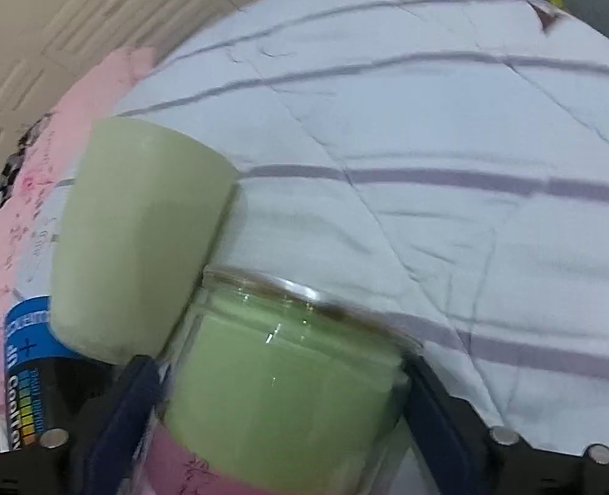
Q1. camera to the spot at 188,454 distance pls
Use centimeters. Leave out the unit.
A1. 7.7

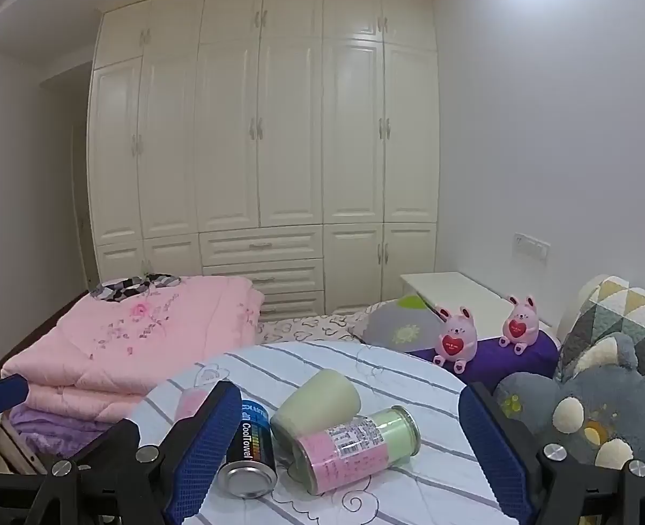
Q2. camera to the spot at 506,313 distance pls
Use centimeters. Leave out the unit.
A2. 124.9

